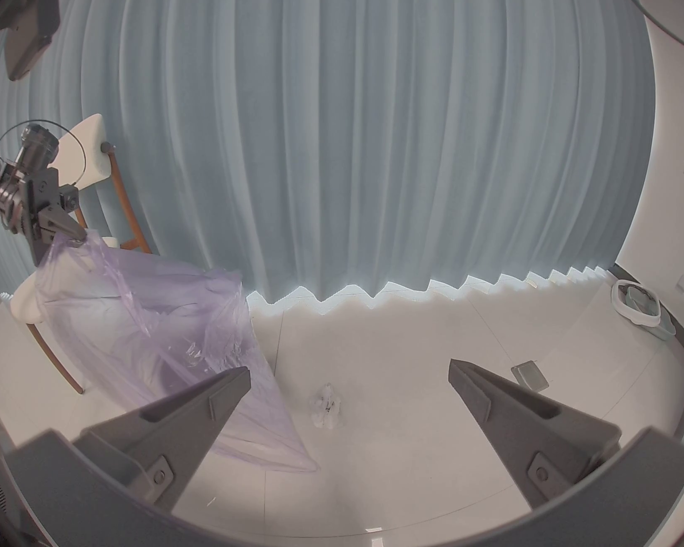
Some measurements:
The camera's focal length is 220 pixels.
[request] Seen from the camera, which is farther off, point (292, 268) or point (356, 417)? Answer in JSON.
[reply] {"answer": "point (292, 268)"}
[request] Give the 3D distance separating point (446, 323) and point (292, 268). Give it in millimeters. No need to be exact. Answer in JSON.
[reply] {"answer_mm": 612}
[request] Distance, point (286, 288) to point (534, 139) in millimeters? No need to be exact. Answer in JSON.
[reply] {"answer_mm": 1072}
